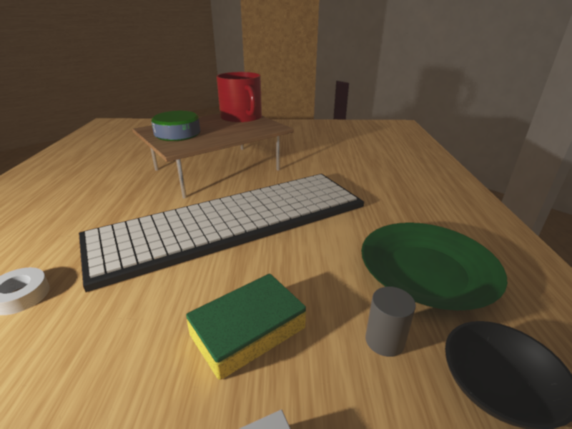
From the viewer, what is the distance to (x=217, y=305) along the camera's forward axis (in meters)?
0.364

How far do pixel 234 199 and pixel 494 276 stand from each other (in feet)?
1.294

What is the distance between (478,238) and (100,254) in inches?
21.40

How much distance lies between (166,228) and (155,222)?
2.6 centimetres

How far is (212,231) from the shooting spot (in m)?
0.510

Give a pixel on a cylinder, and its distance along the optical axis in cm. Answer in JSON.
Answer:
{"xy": [390, 321], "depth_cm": 32.4}

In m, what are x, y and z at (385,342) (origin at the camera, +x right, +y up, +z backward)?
(0.097, -0.126, -0.340)

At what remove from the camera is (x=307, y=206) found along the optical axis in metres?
0.571

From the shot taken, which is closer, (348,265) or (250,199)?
(348,265)

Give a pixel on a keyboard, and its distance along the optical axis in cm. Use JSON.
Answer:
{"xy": [206, 228], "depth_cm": 51.6}

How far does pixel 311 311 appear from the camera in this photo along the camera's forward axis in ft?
1.313

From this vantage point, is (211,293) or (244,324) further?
(211,293)

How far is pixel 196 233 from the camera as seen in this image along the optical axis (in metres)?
0.505

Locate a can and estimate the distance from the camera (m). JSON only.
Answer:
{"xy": [176, 126], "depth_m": 0.611}

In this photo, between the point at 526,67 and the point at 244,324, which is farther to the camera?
the point at 526,67

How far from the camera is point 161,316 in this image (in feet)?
1.290

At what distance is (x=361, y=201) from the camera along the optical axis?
59.5cm

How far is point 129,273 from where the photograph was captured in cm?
44.0

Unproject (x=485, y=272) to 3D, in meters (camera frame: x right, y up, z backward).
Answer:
(0.254, -0.073, -0.440)

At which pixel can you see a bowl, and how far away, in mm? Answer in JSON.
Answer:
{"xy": [510, 375], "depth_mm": 327}

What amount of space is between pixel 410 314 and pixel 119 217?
475 millimetres
